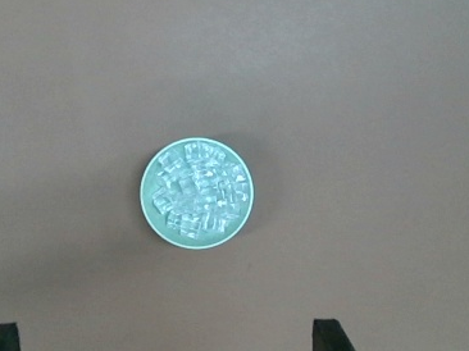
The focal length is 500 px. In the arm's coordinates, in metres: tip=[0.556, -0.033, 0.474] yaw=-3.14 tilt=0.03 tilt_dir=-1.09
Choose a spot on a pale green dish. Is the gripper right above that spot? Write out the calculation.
Pale green dish: at (150, 185)
Where the gripper would land: (192, 165)
Offset right in the picture ≈ -0.051 m
Offset up in the picture ≈ -0.022 m
Picture right, in the arm's axes = (cos(yaw), sin(yaw)) = (cos(-3.14), sin(-3.14)) = (-1.000, -0.002)
Picture up, in the arm's axes = (-sin(yaw), cos(yaw)) = (0.002, -1.000)
Move = offset right * picture right + offset up * picture up = -0.051 * (-1.000, -0.002) + (-0.022) * (0.002, -1.000) = (0.051, 0.022) m
Goal = tip + move = (0.556, -0.033) + (0.051, 0.022) = (0.607, -0.011) m
Distance to move = sqrt(0.051^2 + 0.022^2) = 0.056 m
Lined up (within 0.02 m)? 0.056 >= 0.02, so no
